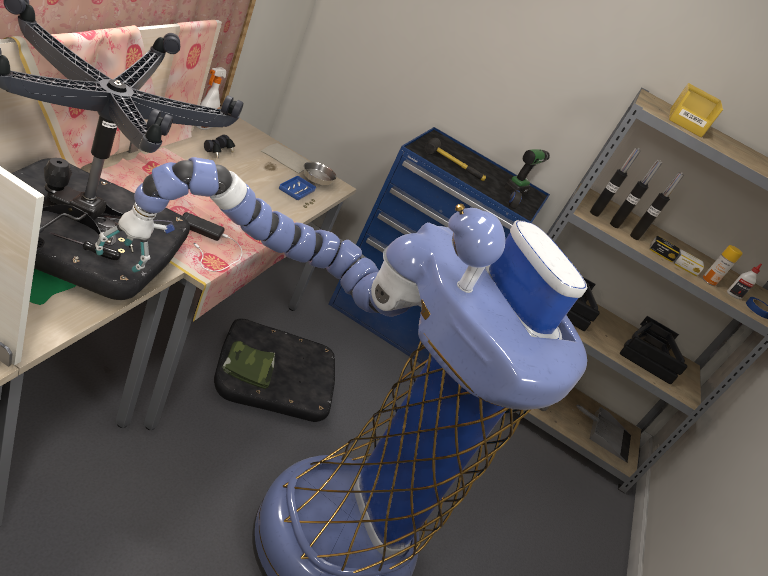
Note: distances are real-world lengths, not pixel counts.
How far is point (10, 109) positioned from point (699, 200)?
276.3 cm

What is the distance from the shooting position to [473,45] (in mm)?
3172

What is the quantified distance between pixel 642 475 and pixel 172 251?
2.46m

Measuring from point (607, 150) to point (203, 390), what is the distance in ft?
6.27

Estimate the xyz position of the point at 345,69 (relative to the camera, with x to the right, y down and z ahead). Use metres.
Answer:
(-0.200, -1.137, 3.469)

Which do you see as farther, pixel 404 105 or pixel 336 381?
pixel 404 105

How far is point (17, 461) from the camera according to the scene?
7.170 ft

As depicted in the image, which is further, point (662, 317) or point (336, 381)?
point (662, 317)

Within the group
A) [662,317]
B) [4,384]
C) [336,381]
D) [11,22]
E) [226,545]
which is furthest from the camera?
[662,317]

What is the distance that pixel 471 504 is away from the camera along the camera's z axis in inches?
111.59

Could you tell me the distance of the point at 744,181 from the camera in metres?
2.95

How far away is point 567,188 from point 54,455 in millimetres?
2488

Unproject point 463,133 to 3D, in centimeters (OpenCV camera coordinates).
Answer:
(40.1, -77.9, 335.9)

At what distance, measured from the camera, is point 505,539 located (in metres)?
2.76

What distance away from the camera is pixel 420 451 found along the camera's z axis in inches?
80.67

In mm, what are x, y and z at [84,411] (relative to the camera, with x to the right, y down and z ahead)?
(-1093, 451, 2433)

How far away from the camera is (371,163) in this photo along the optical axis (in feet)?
11.88

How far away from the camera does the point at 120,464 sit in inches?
91.54

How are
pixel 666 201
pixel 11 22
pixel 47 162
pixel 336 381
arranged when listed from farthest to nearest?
1. pixel 336 381
2. pixel 666 201
3. pixel 47 162
4. pixel 11 22

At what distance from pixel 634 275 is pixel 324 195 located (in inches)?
63.10

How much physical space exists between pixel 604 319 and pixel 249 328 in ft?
5.70

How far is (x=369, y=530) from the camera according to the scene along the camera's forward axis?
225.8cm

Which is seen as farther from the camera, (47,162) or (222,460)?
(222,460)
